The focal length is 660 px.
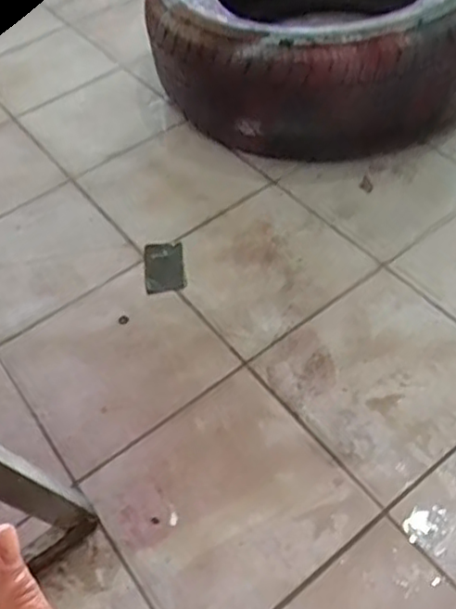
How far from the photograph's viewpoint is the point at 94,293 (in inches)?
45.30

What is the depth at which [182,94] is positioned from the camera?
133.5 cm

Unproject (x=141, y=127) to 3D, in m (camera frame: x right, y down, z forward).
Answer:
(-0.192, -0.391, 1.455)

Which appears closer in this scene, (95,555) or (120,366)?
(95,555)

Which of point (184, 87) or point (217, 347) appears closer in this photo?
point (217, 347)

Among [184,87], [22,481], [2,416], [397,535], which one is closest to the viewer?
[22,481]

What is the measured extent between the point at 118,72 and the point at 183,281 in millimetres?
739

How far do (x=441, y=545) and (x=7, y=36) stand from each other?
1539 mm

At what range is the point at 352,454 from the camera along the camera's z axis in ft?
2.98

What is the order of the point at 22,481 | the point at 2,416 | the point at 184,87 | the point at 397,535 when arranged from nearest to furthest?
1. the point at 22,481
2. the point at 397,535
3. the point at 2,416
4. the point at 184,87

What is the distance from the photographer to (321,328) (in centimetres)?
103.3

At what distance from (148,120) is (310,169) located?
441mm

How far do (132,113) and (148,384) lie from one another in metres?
0.73

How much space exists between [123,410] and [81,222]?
423 mm

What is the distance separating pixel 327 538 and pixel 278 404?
0.20 meters

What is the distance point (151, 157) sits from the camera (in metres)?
1.37

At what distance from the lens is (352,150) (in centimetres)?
123.2

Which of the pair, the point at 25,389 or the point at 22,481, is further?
the point at 25,389

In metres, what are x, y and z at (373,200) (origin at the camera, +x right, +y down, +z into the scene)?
(0.270, -0.191, 1.206)

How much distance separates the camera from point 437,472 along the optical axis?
878mm

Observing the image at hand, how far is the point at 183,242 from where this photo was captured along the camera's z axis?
118.7 cm

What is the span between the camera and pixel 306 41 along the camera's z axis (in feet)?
3.60

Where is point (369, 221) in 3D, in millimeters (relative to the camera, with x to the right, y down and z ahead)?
(255, -149, 1180)
